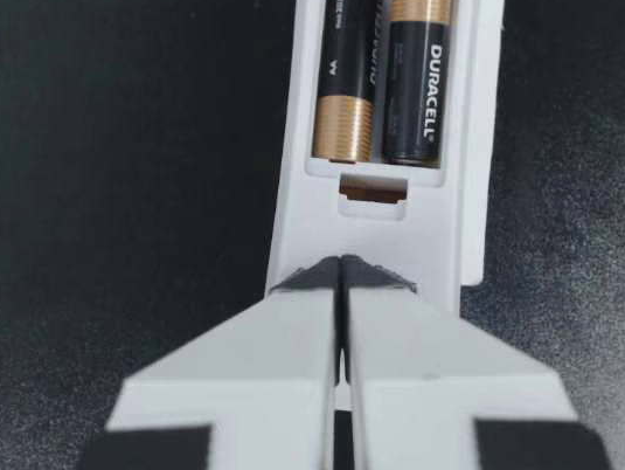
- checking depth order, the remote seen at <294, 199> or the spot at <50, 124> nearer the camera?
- The remote seen at <294, 199>
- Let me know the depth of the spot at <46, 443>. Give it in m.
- 0.200 m
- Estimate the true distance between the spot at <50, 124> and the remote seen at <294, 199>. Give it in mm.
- 81 mm
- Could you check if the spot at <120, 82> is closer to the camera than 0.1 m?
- No
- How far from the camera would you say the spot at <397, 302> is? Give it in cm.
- 9.5 cm
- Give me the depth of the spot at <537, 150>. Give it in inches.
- 7.9 in
